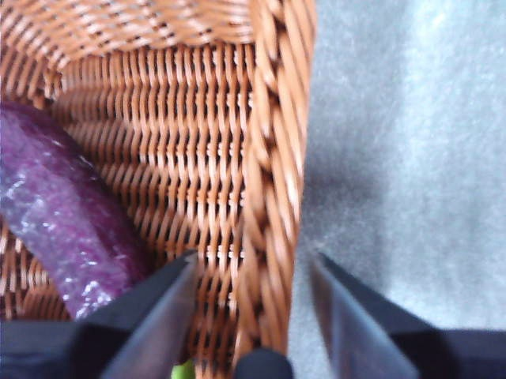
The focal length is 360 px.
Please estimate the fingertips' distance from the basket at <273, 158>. 5cm.
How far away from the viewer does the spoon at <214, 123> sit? Not visible.
